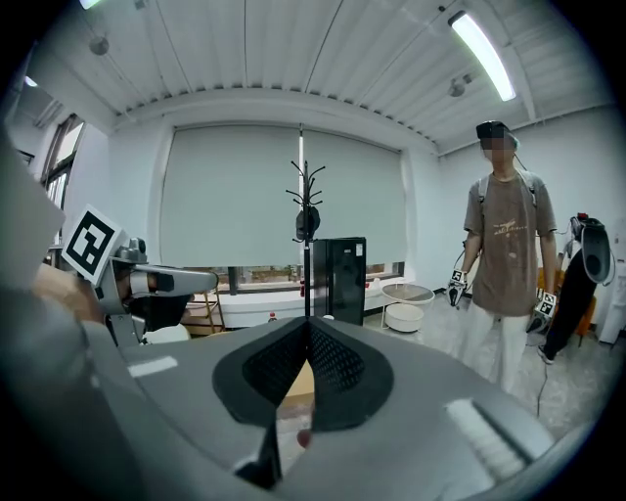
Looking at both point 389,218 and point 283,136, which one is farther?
point 389,218

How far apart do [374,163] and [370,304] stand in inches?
77.90

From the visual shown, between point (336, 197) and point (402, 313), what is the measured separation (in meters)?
1.574

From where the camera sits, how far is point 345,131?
5.898 feet

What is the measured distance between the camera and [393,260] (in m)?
2.058

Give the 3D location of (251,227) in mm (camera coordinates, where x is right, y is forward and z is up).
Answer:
(-644, 1568, 175)

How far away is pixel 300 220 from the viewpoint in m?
1.266

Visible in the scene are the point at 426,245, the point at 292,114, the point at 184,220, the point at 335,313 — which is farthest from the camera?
the point at 426,245

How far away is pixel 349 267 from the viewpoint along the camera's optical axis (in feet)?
4.066

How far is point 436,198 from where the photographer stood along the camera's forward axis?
206.1 cm

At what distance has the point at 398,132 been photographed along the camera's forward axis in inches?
67.55

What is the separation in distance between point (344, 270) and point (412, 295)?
988mm

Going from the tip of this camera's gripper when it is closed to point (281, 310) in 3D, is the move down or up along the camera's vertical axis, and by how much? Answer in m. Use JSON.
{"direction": "down", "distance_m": 0.652}

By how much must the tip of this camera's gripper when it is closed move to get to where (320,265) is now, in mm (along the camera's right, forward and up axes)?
(99, 1262, -154)

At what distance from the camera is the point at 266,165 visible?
5.193 ft

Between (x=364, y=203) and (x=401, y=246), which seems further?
(x=401, y=246)

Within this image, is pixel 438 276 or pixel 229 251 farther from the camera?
pixel 438 276

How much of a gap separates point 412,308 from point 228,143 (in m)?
2.949

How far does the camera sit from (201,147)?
4.486 feet

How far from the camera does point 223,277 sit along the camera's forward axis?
5.292 ft

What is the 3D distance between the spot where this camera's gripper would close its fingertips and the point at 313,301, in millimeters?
1586

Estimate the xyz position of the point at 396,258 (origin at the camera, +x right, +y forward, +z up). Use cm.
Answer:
(131.1, 207.0, -23.5)

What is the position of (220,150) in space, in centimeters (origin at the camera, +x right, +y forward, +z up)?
(-106.5, 143.5, 110.6)

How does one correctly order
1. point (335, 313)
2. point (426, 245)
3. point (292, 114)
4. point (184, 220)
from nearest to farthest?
point (335, 313) < point (184, 220) < point (292, 114) < point (426, 245)

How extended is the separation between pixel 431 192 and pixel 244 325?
10.861 feet

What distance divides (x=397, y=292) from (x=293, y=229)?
143.7 centimetres

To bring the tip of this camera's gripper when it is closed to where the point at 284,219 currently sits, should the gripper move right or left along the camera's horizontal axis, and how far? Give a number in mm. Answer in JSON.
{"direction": "left", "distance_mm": 290}
